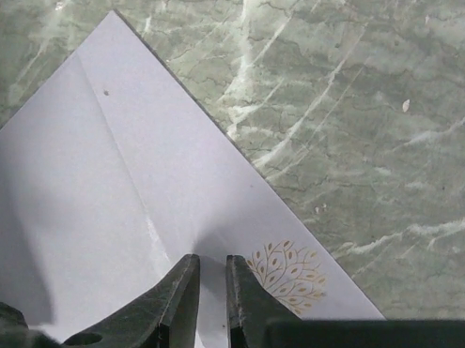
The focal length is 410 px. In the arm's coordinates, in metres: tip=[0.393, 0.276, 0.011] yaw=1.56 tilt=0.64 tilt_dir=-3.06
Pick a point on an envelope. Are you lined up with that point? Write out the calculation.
Envelope: at (109, 187)
Where the gripper would land if it went straight down: (214, 261)
Gap right in the picture ≈ -0.038 m
Gap up in the picture ≈ 0.028 m
Picture right, in the arm's axes = (cos(yaw), sin(yaw)) = (cos(1.56), sin(1.56)) = (0.011, 1.000)
Picture up, in the arm's axes = (-sin(yaw), cos(yaw)) = (-1.000, 0.011)
Move = gap right * picture right + gap up * picture up = -0.038 * (0.011, 1.000) + 0.028 * (-1.000, 0.011) = (-0.028, -0.038) m
New position = tip + move = (0.393, 0.276) + (-0.028, -0.038) = (0.365, 0.238) m
Length of the move = sqrt((-0.028)^2 + (-0.038)^2) = 0.047 m
Lined up (within 0.02 m)? 0.047 >= 0.02, so no
